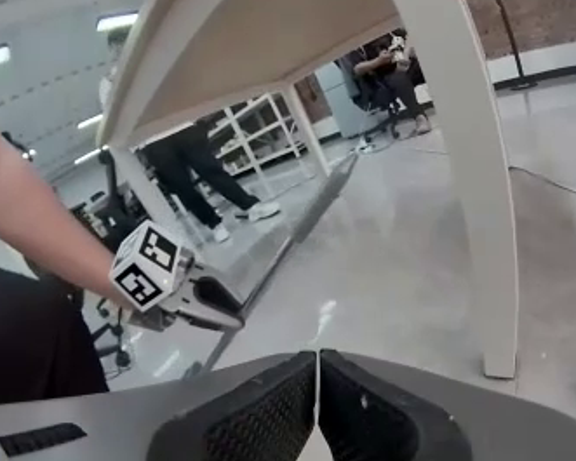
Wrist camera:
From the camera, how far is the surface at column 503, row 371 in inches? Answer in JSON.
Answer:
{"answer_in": 12.2}
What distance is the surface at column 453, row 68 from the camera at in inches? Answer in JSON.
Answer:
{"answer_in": 6.8}
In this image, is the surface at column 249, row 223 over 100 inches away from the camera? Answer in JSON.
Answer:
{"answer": false}
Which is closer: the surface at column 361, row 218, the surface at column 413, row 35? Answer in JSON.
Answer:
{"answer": "surface at column 413, row 35"}
